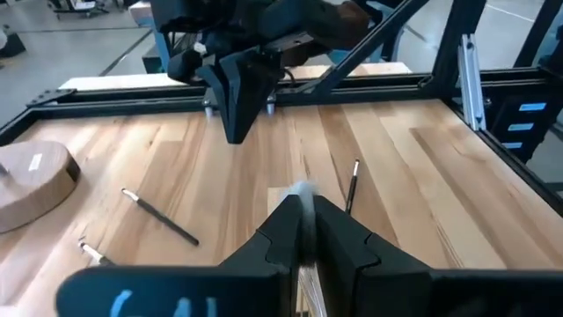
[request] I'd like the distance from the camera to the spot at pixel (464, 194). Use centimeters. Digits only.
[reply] 33.3
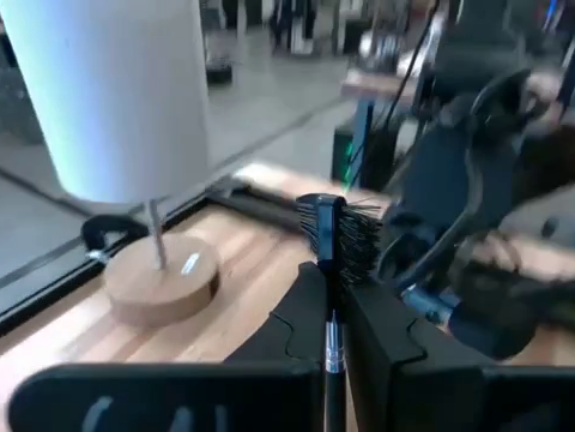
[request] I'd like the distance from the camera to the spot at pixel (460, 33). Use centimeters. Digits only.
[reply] 29.6
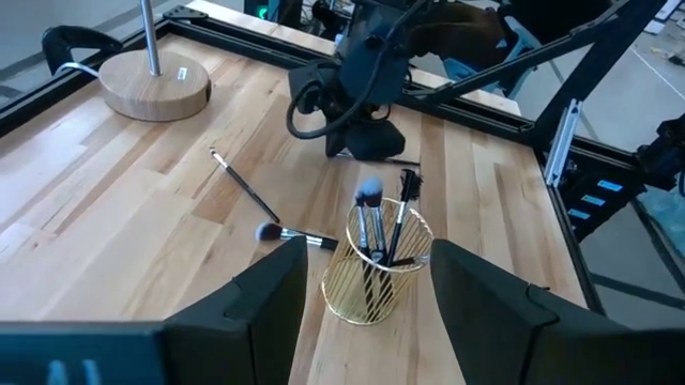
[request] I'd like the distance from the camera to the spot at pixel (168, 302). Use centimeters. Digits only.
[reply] 31.3
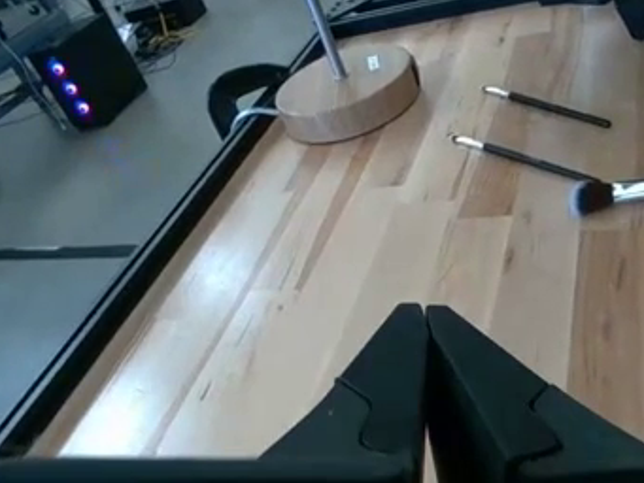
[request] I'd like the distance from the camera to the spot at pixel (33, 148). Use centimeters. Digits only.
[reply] 366.6
